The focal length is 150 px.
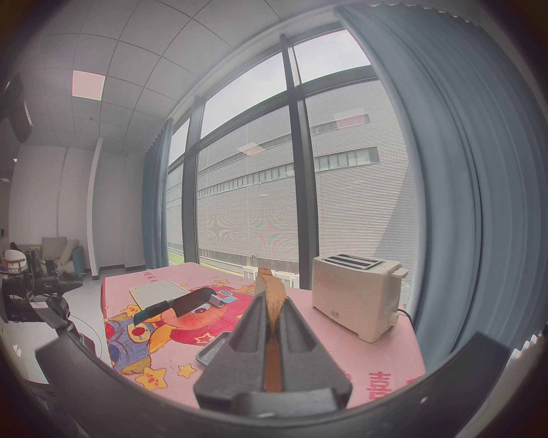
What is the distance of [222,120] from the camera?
1437 mm

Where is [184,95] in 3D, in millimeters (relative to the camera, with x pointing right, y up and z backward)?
(-1305, 1816, -1559)

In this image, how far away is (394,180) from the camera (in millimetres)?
603

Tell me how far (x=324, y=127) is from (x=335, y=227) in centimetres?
62.0

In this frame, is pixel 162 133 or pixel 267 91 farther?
pixel 162 133

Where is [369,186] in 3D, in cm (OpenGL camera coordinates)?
(49.3, 17.2, -67.7)

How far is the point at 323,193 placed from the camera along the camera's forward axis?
2.652 feet

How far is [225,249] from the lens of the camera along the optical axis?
1.33 meters

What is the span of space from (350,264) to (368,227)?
494mm

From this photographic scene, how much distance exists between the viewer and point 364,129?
0.68m

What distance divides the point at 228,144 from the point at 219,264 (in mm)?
1186

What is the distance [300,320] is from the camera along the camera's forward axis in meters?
0.06

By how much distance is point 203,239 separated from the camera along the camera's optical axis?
5.056 feet

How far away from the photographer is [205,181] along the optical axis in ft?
4.95

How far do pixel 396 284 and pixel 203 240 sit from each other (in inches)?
65.44

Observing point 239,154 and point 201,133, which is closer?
point 239,154

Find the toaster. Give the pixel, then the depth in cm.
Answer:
[354, 293], 26.8 cm

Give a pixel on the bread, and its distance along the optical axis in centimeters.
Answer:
(271, 290), 8.5 centimeters

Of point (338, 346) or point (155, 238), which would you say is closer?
point (338, 346)
